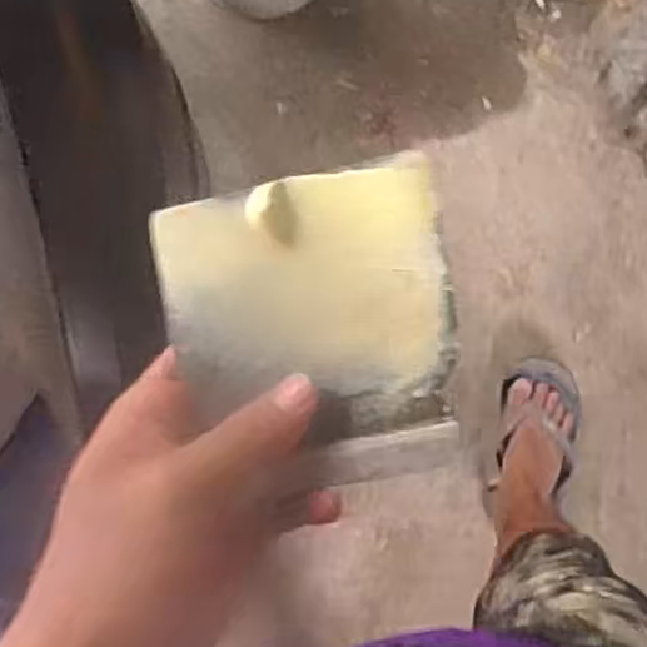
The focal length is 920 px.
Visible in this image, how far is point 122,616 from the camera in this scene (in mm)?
335

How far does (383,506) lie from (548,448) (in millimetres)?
257

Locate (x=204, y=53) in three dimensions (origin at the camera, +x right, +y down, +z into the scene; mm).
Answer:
(-201, -468, 1575)

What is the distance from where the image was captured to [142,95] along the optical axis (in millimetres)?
952

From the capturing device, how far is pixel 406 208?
13.63 inches

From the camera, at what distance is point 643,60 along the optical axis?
4.752ft

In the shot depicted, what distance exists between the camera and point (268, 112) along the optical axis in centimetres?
154.1

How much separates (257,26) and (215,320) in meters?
1.234

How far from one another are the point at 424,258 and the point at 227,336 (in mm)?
85

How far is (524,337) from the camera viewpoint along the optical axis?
1.427 m

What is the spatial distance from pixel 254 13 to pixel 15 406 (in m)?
0.949

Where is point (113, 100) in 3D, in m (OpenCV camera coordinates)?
(-0.207, -0.225, 0.931)

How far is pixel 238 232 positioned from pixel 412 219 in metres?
0.070

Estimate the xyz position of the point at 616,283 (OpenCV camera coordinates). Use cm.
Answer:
(47.1, -6.4, 142.5)

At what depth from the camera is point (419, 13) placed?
152.1 cm

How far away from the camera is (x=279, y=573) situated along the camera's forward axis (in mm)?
1359

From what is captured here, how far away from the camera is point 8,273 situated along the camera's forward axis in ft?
2.376

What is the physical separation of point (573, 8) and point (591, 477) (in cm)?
78.6
